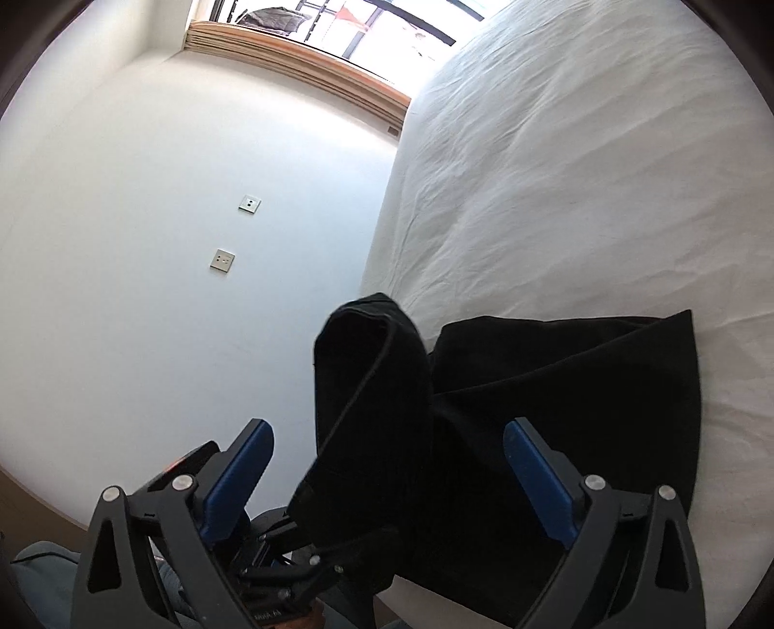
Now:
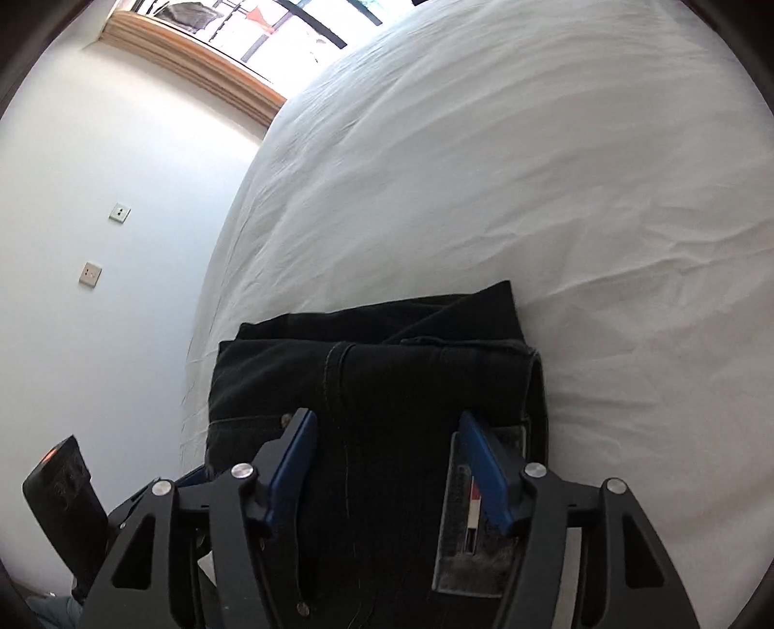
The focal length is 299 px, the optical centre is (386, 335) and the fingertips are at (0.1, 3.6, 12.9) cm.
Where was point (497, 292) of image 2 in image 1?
[681, 319]
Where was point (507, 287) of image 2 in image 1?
[689, 315]
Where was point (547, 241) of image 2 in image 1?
[717, 280]
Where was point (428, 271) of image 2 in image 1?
[631, 295]
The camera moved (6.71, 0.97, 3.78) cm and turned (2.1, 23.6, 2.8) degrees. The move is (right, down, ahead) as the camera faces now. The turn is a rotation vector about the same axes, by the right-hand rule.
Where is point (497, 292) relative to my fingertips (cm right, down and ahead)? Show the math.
Same point in image 1: (681, 319)
Lens distortion: too large to triangulate
Estimated depth ≈ 13.2 cm
Right of the camera ≈ 5.2 cm
Down from the camera ≈ -2.0 cm
From the fingertips = (right, down, depth) - fingertips = (5.2, -2.0, 13.2) - (0.1, 3.6, 12.9) = (5.1, -5.6, 0.3) cm
Between the fingers? no
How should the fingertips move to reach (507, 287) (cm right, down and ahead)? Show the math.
Same point in image 1: (689, 315)
Lens distortion: too large to triangulate
Estimated depth ≈ 13.0 cm
Right of the camera ≈ 5.6 cm
Down from the camera ≈ -2.2 cm
From the fingertips = (right, down, depth) - fingertips = (5.6, -2.2, 13.0) - (0.1, 3.6, 12.9) = (5.5, -5.8, 0.1) cm
Between the fingers? no
